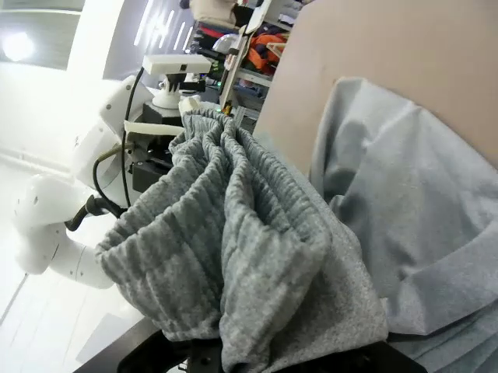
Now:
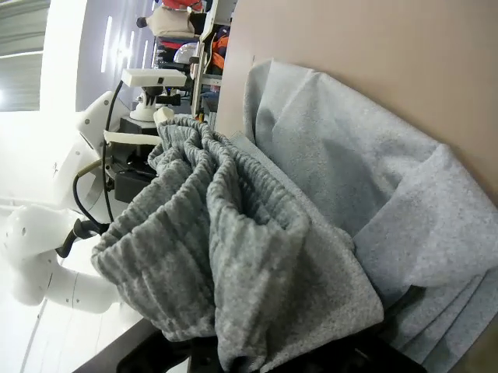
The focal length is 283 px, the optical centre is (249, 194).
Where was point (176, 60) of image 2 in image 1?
[215, 48]
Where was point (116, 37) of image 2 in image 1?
[155, 13]
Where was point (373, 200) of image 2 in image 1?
[461, 230]
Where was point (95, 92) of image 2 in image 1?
[125, 64]
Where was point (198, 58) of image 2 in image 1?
[237, 51]
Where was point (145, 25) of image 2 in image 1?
[187, 7]
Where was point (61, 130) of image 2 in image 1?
[84, 94]
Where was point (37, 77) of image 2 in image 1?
[71, 37]
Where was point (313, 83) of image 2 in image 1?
[415, 115]
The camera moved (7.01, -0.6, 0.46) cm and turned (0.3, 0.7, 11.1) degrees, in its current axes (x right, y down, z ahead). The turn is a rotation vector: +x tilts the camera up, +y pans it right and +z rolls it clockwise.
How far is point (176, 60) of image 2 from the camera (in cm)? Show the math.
Same point in image 1: (215, 48)
Lens distortion: too large to triangulate
Estimated depth ≈ 199.1 cm
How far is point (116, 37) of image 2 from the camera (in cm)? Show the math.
Same point in image 1: (155, 13)
Lens distortion: too large to triangulate
Estimated depth ≈ 444.8 cm
